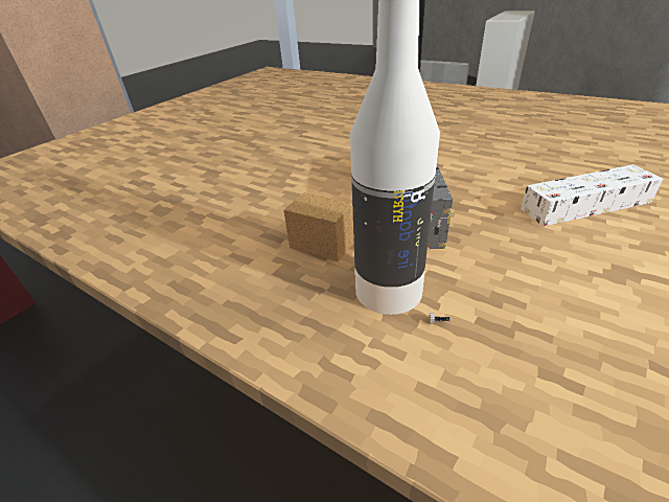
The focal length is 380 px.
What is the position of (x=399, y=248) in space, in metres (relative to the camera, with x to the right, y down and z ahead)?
(0.061, -0.002, 0.359)

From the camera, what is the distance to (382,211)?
0.34 metres

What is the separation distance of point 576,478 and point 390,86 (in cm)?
31.7

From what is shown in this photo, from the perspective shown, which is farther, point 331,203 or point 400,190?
point 331,203

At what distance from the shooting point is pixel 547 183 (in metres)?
0.54

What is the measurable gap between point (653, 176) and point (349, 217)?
17.06 inches

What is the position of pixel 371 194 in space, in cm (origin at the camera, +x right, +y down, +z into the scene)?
(3.2, -4.9, 33.1)

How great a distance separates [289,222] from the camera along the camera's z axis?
49.0cm

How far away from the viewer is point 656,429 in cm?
30.1

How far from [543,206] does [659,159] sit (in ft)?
1.07

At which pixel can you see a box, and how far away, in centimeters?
[590, 195], 51.0 centimeters

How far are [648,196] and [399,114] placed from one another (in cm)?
46.6

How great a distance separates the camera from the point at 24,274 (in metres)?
1.54

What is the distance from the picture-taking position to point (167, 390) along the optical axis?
1074 mm

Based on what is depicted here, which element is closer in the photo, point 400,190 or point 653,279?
point 400,190

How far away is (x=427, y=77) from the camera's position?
243.9cm

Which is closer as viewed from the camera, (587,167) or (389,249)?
(389,249)

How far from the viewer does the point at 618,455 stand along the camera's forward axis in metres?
0.29
